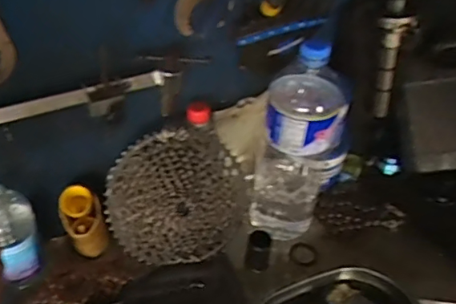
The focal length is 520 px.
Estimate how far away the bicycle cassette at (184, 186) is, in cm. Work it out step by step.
Endpoints: (104, 194), (247, 195)
Physical span ≈ 19.6 cm
Span in pixels = √((247 − 104)² + (195 − 194)²) = 143 px
Depth = focal length × physical span ÷ span in pixels = 520 × 19.6 ÷ 143 = 71.3 cm
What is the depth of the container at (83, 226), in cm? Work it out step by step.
Endpoints: (72, 185), (93, 258)
Physical span ≈ 10.8 cm
Span in pixels = √((93 − 72)² + (258 − 185)²) = 76 px
Depth = focal length × physical span ÷ span in pixels = 520 × 10.8 ÷ 76 = 73.9 cm
